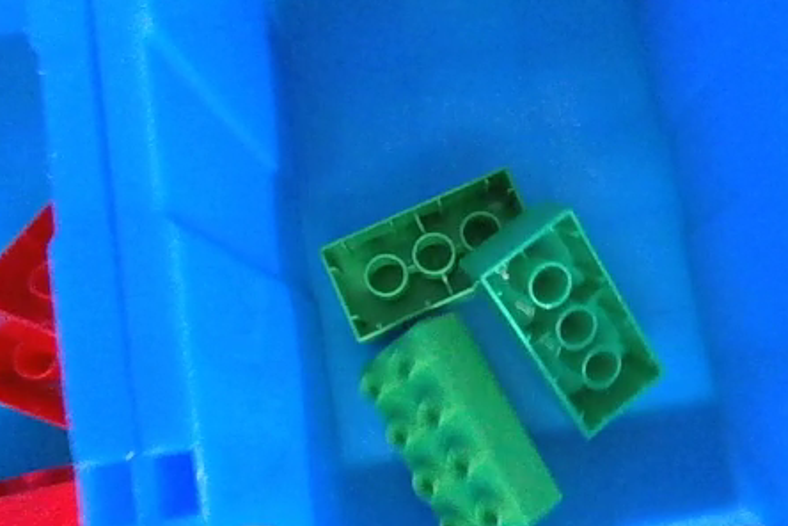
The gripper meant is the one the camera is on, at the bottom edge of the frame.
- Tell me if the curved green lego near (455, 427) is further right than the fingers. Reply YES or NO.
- NO
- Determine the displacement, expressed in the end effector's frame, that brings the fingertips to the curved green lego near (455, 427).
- 1.2 cm to the left, then 5.5 cm down, then 8.6 cm forward
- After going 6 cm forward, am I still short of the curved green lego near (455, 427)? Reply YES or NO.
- YES
